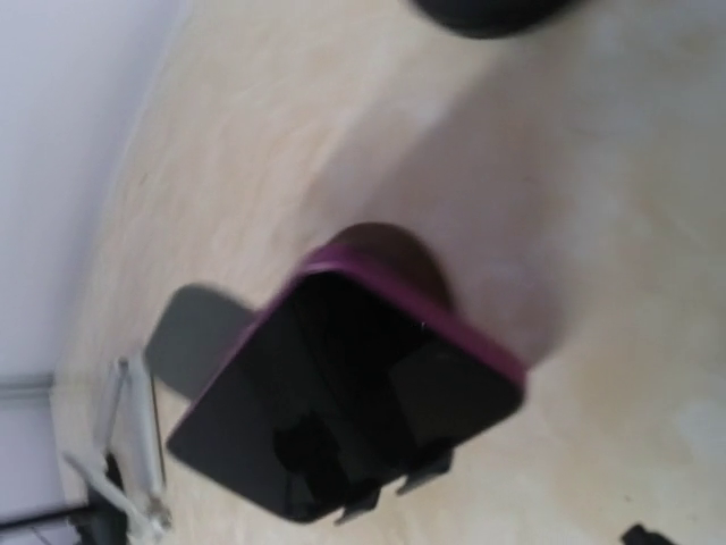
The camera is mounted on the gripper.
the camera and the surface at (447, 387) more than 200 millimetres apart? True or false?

false

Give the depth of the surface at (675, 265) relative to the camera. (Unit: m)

0.134 metres

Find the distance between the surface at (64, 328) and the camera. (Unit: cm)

80.9 centimetres

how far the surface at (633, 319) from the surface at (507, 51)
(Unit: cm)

9.4 centimetres

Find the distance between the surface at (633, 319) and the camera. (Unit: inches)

5.6 inches

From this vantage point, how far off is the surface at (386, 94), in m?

0.226 metres

